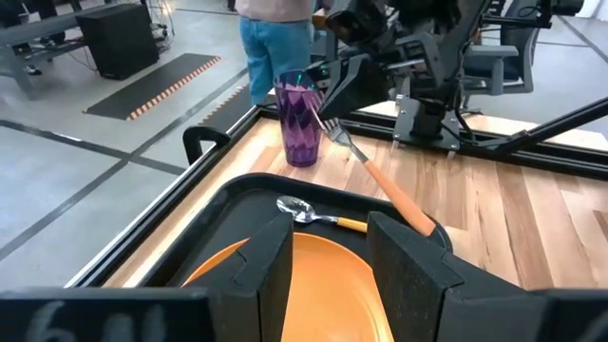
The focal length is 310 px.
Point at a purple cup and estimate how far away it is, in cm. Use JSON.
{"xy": [296, 91], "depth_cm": 48.0}
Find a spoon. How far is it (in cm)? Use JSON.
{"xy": [290, 204], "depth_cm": 47.7}
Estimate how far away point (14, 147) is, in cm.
213.3
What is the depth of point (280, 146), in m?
0.630
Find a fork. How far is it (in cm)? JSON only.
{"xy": [336, 133], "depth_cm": 34.3}
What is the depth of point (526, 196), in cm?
51.8
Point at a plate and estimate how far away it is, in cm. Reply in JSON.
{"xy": [334, 313], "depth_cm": 35.4}
